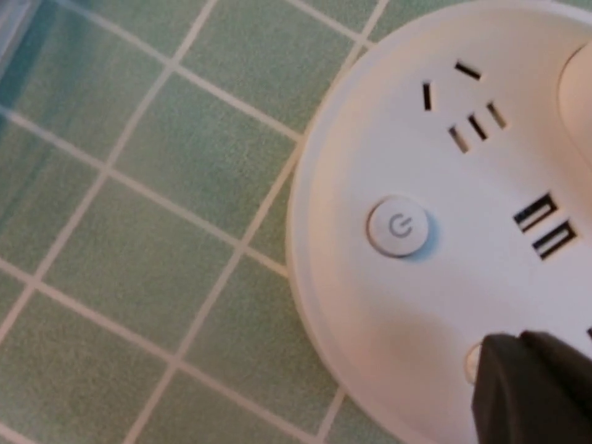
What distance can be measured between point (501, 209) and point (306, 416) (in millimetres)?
81

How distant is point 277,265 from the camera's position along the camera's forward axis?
0.170 meters

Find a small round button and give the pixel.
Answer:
(472, 361)

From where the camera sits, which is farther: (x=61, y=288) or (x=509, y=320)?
(x=61, y=288)

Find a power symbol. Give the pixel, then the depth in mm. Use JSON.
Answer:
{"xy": [398, 227], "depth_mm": 140}

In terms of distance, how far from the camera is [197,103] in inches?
6.94

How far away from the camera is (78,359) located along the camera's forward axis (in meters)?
0.163

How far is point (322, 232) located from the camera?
0.143m

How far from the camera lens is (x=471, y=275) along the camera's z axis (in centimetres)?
14.1

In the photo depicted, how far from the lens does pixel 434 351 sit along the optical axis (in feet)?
0.453

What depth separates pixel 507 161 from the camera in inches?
5.77

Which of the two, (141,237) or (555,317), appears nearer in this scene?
(555,317)

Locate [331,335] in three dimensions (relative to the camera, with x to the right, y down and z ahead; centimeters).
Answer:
(0.9, 2.9, 14.0)

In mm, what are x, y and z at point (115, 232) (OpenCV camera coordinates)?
(-54, 3, 169)

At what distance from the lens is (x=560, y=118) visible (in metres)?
0.149

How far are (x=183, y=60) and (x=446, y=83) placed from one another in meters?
0.082

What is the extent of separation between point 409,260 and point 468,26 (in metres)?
0.067
